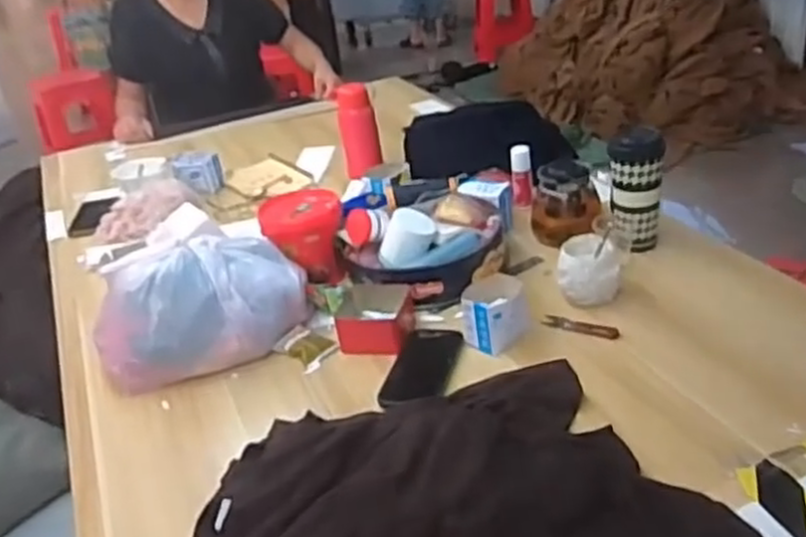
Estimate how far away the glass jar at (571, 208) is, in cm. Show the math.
Endpoints: (557, 160), (557, 248)
Physical size: about 14.9 cm
Apparent size = 248 - 160 = 88 px
Focal length: about 770 px
Distance from the camera = focal length * physical size / apparent size = 770 * 14.9 / 88 = 130.4 cm
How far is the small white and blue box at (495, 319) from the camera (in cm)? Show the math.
Endpoints: (497, 272), (497, 355)
Physical size: about 11.6 cm
Apparent size = 355 - 272 = 83 px
Distance from the camera = focal length * physical size / apparent size = 770 * 11.6 / 83 = 107.6 cm
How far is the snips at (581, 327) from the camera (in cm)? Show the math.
Endpoints: (542, 319), (620, 335)
Physical size: about 11.5 cm
Apparent size = sqrt((620 - 542)^2 + (335 - 319)^2) = 80 px
Distance from the camera = focal length * physical size / apparent size = 770 * 11.5 / 80 = 110.7 cm
